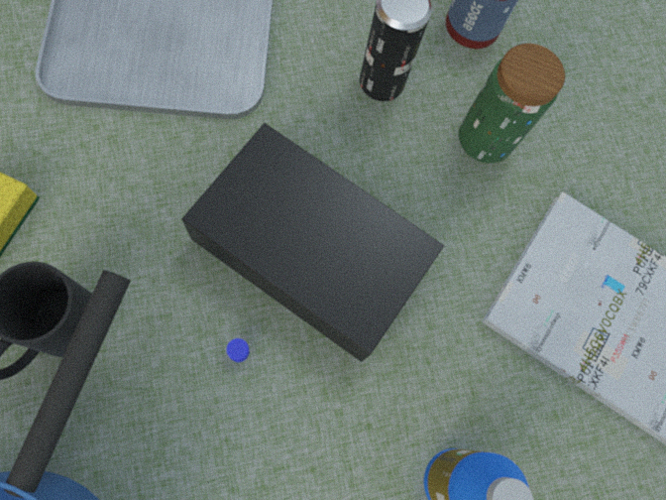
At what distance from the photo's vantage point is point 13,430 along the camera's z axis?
0.533 metres

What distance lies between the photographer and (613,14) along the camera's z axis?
2.398ft

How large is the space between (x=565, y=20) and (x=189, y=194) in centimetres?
50.6

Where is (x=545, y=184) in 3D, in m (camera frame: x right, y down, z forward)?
(0.239, -0.074, 0.653)

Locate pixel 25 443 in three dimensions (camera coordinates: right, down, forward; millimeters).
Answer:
(-225, 142, 423)

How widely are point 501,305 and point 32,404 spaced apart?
1.522 ft

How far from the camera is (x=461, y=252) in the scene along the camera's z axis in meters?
0.621

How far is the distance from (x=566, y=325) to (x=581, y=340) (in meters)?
0.020

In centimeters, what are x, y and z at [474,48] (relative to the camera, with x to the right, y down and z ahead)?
(16.9, -24.2, 69.6)

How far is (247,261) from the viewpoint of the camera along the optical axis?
1.746ft

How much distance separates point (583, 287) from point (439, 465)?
0.241m

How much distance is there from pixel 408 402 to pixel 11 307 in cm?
37.6

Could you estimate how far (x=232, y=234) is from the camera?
53.8 cm

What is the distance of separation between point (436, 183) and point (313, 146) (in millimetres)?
142

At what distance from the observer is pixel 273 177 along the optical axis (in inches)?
21.99

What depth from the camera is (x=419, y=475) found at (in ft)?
1.810

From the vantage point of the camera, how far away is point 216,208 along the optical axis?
54.4 centimetres

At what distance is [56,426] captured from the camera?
0.426 m
